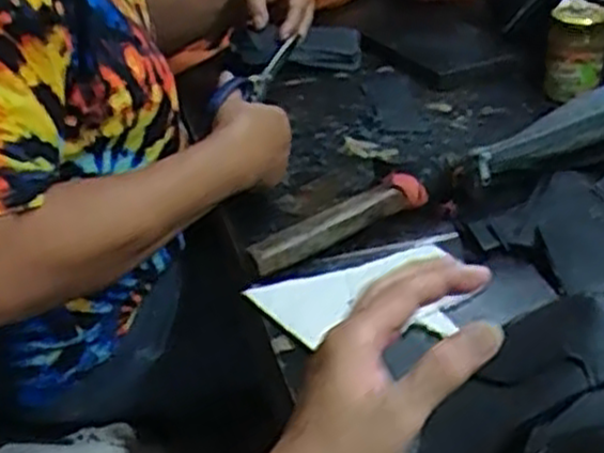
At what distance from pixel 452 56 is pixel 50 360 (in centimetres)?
59.8

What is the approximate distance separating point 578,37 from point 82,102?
47.7 cm

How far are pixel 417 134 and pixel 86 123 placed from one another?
0.33 m

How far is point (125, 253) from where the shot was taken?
619 millimetres

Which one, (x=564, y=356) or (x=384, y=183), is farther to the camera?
(x=384, y=183)

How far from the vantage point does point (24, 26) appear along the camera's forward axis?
57.5 centimetres

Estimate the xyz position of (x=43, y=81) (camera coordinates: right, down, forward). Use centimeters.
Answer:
(-18.6, -10.4, 60.3)

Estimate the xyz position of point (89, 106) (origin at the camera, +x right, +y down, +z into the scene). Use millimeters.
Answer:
(-169, -96, 664)

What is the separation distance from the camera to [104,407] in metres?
0.81

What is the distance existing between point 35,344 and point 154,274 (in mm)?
124

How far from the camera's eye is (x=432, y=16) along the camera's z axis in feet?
3.64

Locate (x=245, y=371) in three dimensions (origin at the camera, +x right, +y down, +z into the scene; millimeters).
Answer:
(-56, 142, 814)

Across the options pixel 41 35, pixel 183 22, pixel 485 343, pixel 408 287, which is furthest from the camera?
pixel 183 22

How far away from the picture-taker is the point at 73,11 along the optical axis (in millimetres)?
612

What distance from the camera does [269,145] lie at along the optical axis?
0.68m

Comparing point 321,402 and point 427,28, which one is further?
point 427,28

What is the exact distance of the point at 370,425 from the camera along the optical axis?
0.36 meters

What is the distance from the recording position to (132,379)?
0.79 m

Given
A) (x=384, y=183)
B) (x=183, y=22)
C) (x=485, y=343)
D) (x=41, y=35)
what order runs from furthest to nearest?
(x=183, y=22) → (x=384, y=183) → (x=41, y=35) → (x=485, y=343)

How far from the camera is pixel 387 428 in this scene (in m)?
0.36

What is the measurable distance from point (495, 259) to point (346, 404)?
311 mm

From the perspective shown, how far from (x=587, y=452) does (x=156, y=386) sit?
0.53 metres

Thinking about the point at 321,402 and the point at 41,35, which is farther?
the point at 41,35
